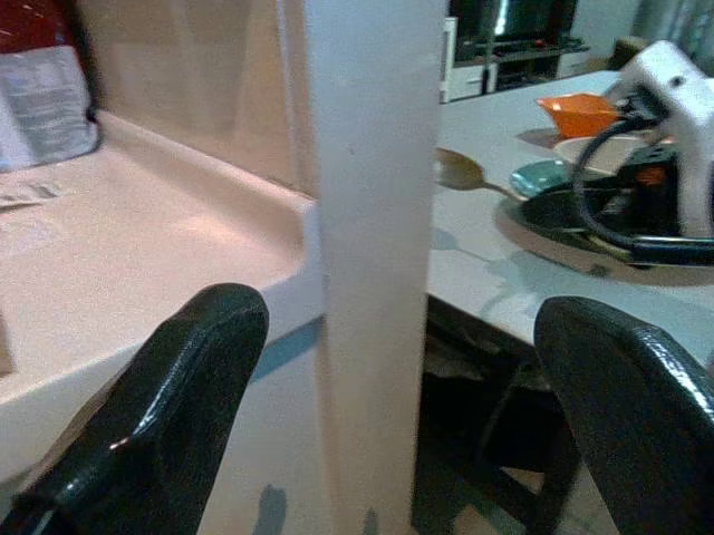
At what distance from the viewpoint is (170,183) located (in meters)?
0.363

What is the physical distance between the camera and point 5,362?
0.623 ft

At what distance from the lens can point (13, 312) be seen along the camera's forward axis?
221mm

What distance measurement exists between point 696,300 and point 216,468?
1.367ft

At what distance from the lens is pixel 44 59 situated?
0.408 m

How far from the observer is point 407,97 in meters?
0.249

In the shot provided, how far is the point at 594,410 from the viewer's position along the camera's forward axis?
8.0 centimetres

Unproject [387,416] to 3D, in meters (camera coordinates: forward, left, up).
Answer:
(0.385, -0.022, -0.126)

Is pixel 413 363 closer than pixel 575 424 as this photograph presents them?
No

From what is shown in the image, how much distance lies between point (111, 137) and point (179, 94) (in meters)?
0.186

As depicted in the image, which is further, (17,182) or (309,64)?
(17,182)

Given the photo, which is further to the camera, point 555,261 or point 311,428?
point 555,261

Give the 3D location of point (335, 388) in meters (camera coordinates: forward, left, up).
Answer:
(0.316, 0.018, -0.084)

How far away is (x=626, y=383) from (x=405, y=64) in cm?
20.9

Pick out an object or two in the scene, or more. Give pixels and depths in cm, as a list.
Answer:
- white upright post (373, 223): 27.2 cm

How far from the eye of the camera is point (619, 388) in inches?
2.89

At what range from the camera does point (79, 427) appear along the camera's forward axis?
5.9 centimetres

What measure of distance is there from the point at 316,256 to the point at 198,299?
169mm
